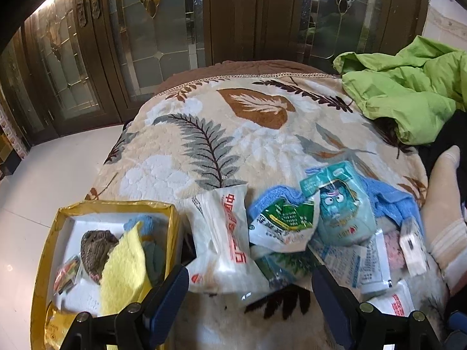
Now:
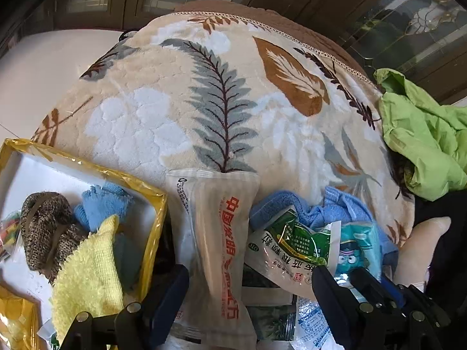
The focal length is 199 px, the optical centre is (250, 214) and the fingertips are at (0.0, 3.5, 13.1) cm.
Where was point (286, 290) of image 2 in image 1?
[281, 251]
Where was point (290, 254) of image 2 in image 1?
[283, 228]
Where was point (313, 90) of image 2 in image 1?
[276, 107]
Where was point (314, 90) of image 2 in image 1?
[277, 106]
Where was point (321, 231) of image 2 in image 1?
[304, 203]
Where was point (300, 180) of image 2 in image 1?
[284, 175]
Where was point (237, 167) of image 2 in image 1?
[230, 184]
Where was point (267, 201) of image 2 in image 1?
[260, 198]
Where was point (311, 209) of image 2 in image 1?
[299, 192]
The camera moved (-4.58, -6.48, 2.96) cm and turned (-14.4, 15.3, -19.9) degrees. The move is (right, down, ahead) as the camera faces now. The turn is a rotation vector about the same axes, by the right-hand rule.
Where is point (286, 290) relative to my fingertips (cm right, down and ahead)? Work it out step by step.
Match in image 1: (281, 251)
Lens distortion: small
Without the rotation = (281, 251) rotated by (14.4, -15.3, 19.9) degrees = (223, 200)
Shift in y = 200 - 290 = -90 px
Pixels from centre = 200 - 214 = -14 px
Depth = (focal length * move down - pixels from centre * move ahead) / shift = (199 * (-6.48) - (-14) * 2.96) / (-90) = (-1289.52 - (-41.44)) / (-90) = -1248.08 / (-90) = 13.9 cm
Right of the camera: about 2.7 cm
Down from the camera: about 5.7 cm
Offset = (right, down, depth) - fingertips = (2.7, 5.7, 13.9) - (0.0, 3.5, 13.1) = (2.7, 2.2, 0.8) cm
Between the fingers? no
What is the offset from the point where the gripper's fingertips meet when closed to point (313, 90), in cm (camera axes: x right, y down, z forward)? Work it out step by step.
Match in image 1: (276, 107)
Lens distortion: too large to triangulate
Depth: about 23.1 cm
Right of the camera: about 8.8 cm
Down from the camera: about -17.5 cm
Offset = (right, down, depth) - fingertips = (8.8, -17.5, 23.1) - (0.0, 3.5, 13.1) = (8.8, -21.0, 10.0) cm
Between the fingers? no
